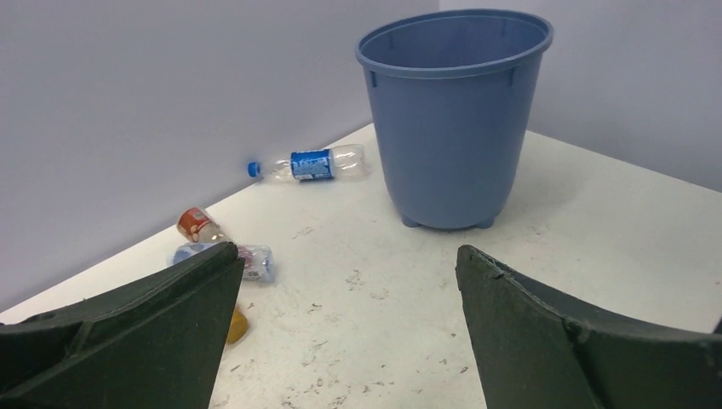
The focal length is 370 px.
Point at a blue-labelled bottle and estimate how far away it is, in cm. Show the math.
Pixel: (337, 162)
Edges: (248, 171), (364, 160)
Size in the image = √((364 - 248)² + (171 - 160)²) = 117 px
True size ≈ 23.5 cm
Distance from the camera = focal length · true size / size in the image = 370 · 23.5 / 117 = 74.3 cm
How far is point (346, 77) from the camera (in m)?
0.805
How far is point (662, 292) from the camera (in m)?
0.453
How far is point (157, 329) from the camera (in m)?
0.090
